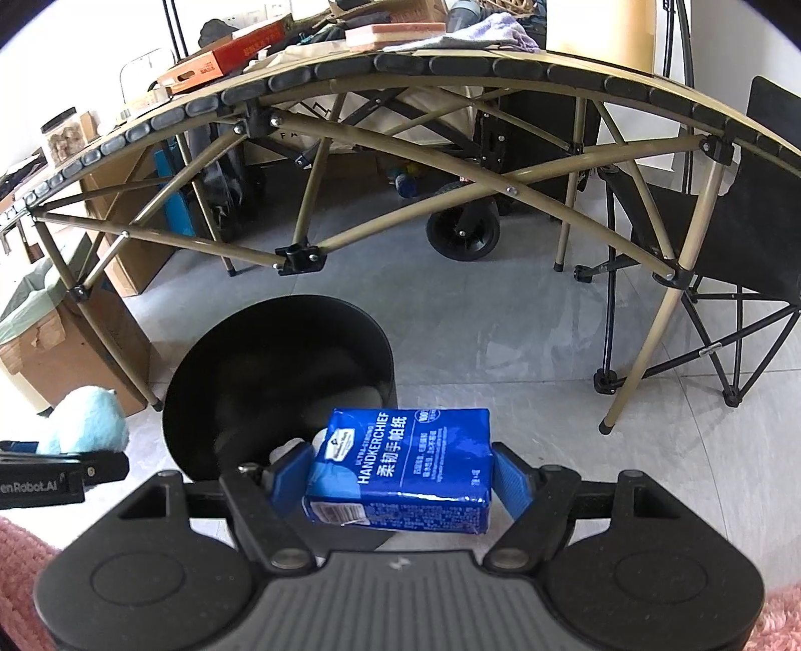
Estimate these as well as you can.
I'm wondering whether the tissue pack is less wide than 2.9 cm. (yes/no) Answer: no
